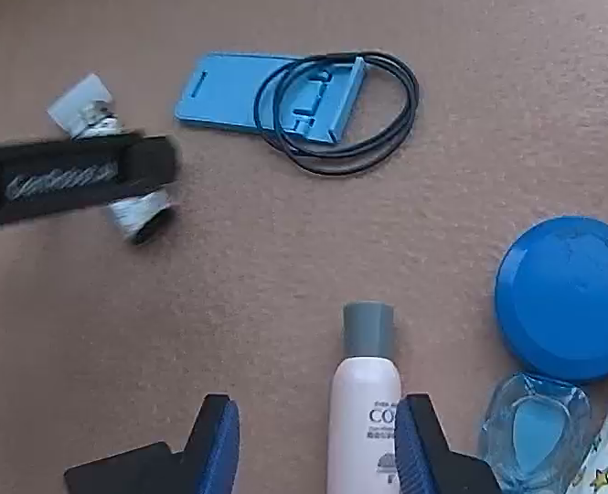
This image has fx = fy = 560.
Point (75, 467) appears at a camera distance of 19 centimeters.
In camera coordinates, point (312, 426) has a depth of 17 centimeters.
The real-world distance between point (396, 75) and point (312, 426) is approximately 13 centimeters.
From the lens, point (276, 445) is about 17 centimeters away.
